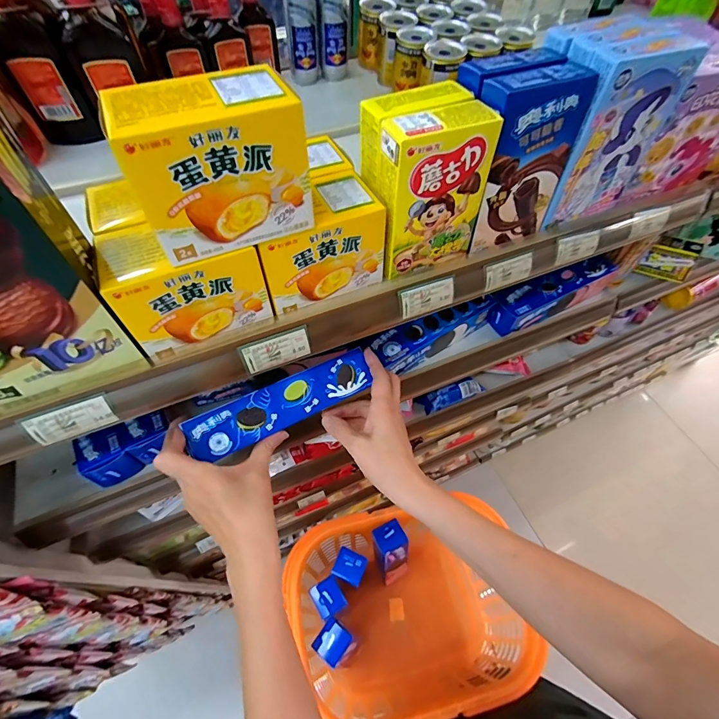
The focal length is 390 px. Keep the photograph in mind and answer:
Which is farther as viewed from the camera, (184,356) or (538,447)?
(538,447)

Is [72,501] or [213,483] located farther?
[72,501]

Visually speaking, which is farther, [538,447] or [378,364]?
[538,447]

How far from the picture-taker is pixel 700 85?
34.3 centimetres

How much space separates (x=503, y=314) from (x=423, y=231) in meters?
0.28

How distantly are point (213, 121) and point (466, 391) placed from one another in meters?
0.57

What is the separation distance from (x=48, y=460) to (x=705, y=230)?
103.7 centimetres

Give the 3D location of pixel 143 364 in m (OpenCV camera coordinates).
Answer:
(-0.175, 0.004, 0.315)

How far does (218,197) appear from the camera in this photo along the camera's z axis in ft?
0.80

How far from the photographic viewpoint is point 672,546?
1.62 metres

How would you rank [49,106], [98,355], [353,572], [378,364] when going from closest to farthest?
[98,355], [378,364], [49,106], [353,572]

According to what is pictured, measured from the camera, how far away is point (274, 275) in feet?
1.03

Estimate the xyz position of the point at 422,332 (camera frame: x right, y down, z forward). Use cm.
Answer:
(8.7, -3.7, 53.2)

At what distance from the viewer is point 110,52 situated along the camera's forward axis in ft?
1.64

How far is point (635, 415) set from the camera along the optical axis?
1.71 m

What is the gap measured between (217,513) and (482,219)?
0.36 meters

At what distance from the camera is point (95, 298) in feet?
0.84

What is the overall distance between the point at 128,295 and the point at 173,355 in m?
0.07

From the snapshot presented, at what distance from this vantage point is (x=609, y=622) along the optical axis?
30.4 cm

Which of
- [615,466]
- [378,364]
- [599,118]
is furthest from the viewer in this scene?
[615,466]

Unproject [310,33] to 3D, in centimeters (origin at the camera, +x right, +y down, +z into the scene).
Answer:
(-7.9, -52.7, 62.6)

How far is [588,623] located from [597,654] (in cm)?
2.5

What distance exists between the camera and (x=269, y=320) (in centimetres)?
34.8
